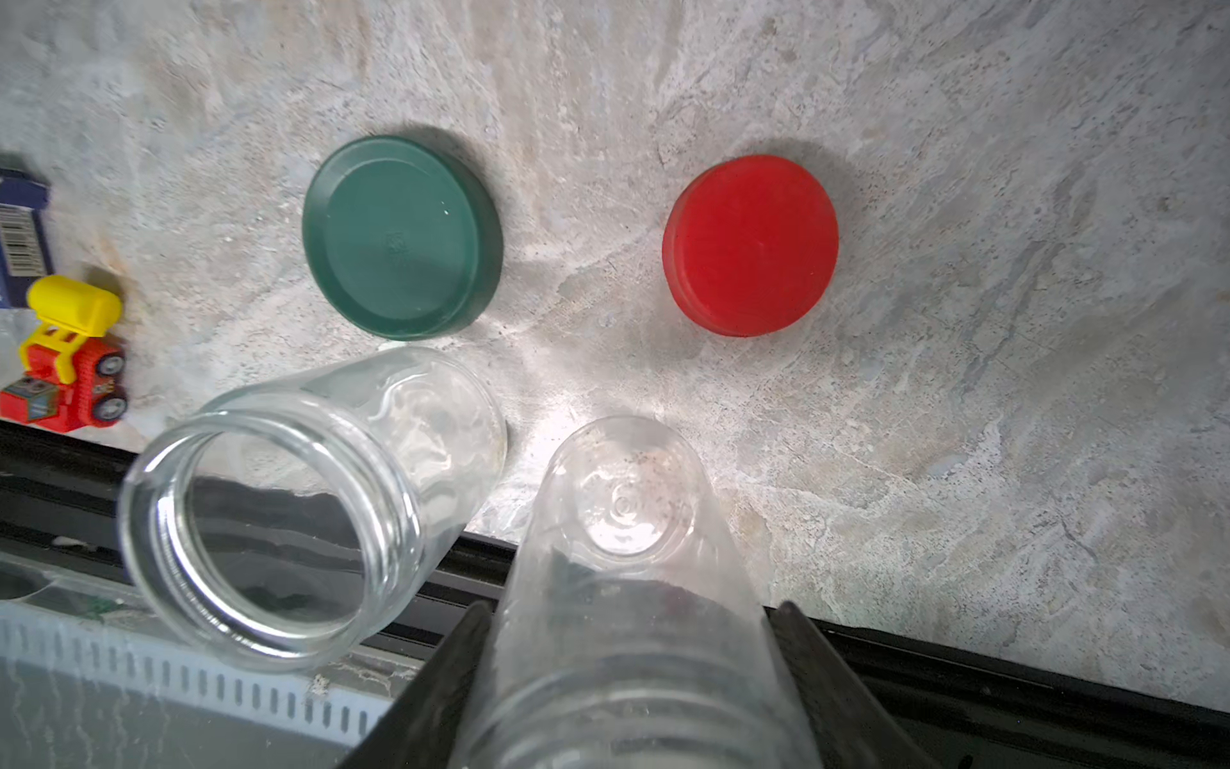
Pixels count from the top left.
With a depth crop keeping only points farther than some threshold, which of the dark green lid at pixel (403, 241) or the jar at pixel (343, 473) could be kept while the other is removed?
The dark green lid.

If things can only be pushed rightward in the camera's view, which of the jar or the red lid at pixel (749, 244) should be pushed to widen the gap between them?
The red lid.

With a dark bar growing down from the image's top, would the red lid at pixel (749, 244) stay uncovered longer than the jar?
No.

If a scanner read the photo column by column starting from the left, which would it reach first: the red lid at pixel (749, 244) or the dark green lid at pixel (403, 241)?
The dark green lid.

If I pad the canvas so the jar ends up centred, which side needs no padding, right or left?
Right.

